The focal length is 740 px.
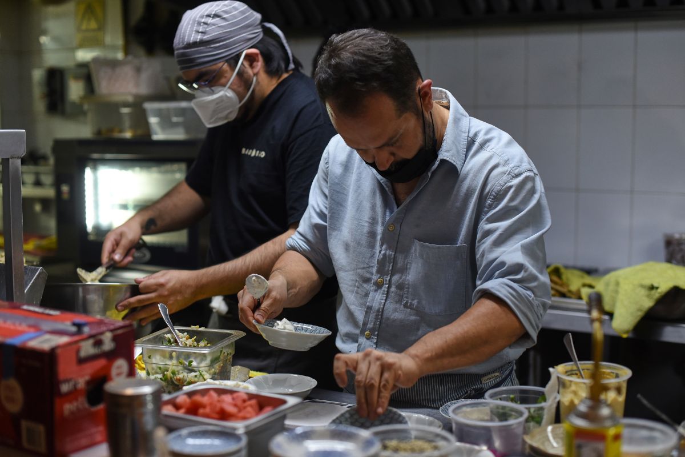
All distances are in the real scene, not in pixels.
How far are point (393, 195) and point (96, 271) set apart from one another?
109cm

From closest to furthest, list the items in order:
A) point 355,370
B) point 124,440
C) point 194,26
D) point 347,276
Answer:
point 124,440 < point 355,370 < point 347,276 < point 194,26

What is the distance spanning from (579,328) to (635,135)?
35.2 inches

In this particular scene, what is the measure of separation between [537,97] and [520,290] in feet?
6.36

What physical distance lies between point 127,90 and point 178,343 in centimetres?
223

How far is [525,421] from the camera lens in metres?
1.35

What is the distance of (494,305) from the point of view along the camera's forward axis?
153cm

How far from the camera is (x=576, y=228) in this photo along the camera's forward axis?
10.6 feet

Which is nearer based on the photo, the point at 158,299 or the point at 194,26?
the point at 158,299

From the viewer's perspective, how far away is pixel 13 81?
182 inches

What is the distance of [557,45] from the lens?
3.19 metres

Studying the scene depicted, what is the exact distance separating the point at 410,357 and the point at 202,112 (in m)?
1.33

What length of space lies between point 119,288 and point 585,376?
3.93ft

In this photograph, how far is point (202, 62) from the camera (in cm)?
239

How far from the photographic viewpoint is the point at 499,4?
10.4 ft

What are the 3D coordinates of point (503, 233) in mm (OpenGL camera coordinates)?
(348, -12, -1594)

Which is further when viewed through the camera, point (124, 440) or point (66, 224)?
point (66, 224)

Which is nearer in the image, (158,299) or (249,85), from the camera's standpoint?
(158,299)

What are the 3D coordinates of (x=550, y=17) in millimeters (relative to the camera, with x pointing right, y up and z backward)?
(880, 890, -3123)

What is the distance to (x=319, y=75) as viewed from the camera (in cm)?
161

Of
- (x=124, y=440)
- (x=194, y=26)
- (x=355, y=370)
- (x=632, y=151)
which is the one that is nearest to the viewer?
(x=124, y=440)

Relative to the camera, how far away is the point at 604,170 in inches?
124

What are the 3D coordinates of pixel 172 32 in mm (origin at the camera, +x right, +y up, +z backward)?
(-924, 1067, -4016)
